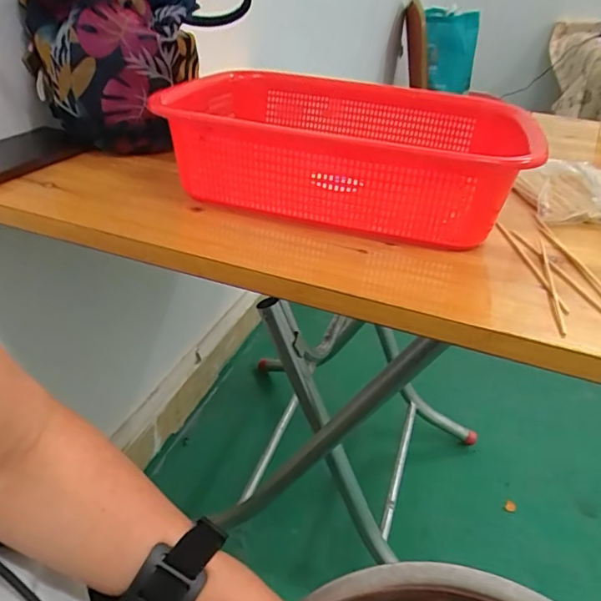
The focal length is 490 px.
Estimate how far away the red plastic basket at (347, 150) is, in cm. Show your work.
Edge pixels: (147, 101), (542, 165)
Actual size: about 39.7 cm
Apparent size = sqrt((542 - 147)^2 + (165 - 101)^2) = 400 px
Distance = focal length * actual size / apparent size = 490 * 39.7 / 400 = 48.6 cm
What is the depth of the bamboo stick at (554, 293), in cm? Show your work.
Edge pixels: (539, 240), (564, 337)
Actual size: about 7.6 cm
Apparent size = sqrt((564 - 539)^2 + (337 - 240)^2) = 100 px
Distance = focal length * actual size / apparent size = 490 * 7.6 / 100 = 37.2 cm
